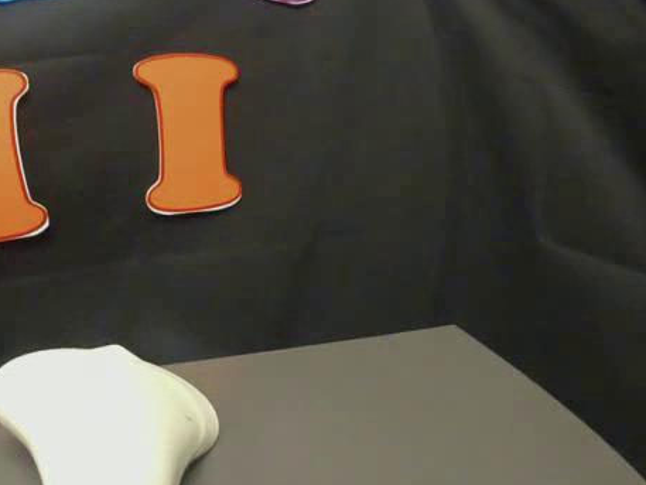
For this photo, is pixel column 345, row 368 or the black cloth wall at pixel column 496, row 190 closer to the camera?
Pixel column 345, row 368.
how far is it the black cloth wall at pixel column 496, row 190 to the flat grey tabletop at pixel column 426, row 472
Roughly 89.3 centimetres.
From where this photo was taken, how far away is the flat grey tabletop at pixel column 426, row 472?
Roughly 20.7 centimetres.
